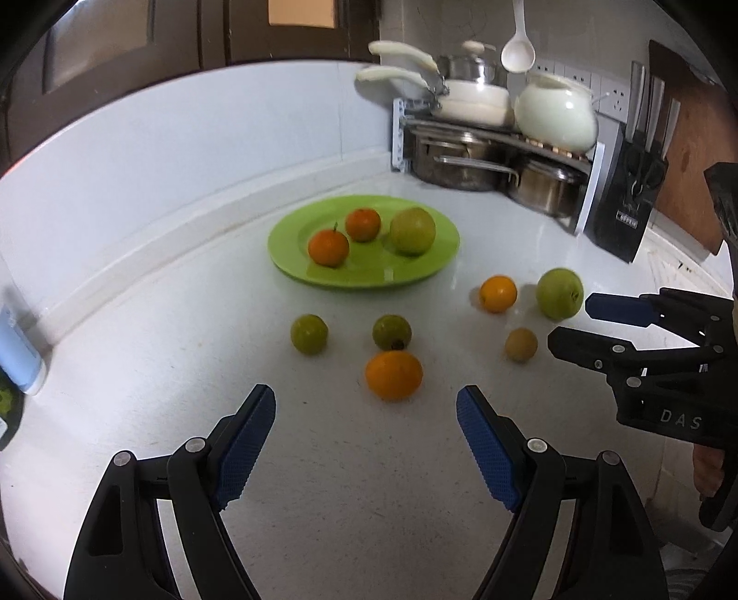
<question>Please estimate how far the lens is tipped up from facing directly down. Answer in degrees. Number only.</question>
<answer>49</answer>
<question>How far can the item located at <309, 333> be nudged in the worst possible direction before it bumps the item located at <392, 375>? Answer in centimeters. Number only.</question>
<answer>4.3</answer>
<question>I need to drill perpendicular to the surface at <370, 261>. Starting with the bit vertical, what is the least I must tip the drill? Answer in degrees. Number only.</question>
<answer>6</answer>
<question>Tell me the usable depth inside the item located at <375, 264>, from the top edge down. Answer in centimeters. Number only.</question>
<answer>1.5</answer>
